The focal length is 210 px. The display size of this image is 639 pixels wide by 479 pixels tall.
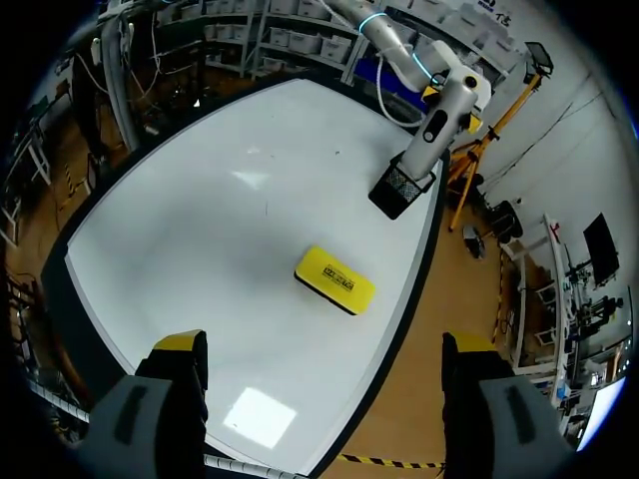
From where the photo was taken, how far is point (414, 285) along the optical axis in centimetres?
34.2

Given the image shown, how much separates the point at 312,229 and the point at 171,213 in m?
0.240

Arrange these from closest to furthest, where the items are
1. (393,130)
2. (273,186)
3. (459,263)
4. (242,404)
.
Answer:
(242,404)
(273,186)
(393,130)
(459,263)

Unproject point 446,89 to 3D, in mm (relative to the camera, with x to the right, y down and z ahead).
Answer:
(161, -206, 186)

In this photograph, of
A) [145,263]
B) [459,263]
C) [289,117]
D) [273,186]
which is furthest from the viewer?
[459,263]

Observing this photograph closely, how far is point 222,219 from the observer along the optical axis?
0.298m

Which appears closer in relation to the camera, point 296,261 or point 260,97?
point 296,261

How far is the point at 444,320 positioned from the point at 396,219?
1239mm

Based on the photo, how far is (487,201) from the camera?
2.103 m

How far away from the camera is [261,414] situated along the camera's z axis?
0.195 m

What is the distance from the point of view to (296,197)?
0.352 meters

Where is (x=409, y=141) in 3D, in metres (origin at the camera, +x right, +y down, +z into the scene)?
(0.267, -0.325, 0.568)

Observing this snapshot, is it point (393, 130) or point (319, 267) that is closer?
point (319, 267)

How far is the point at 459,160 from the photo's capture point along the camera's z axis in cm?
158.0

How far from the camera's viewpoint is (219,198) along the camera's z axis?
1.019 ft

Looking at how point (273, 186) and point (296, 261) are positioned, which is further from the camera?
point (273, 186)

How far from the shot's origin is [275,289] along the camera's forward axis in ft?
0.907

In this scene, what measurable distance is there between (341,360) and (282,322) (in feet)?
0.321

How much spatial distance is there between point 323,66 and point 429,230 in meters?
2.190

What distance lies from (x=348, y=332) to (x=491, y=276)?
208.0 cm

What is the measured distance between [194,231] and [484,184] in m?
2.874

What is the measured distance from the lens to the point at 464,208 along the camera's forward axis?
74.67 inches

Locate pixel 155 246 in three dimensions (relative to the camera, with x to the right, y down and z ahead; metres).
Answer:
(-0.260, 0.004, 0.246)
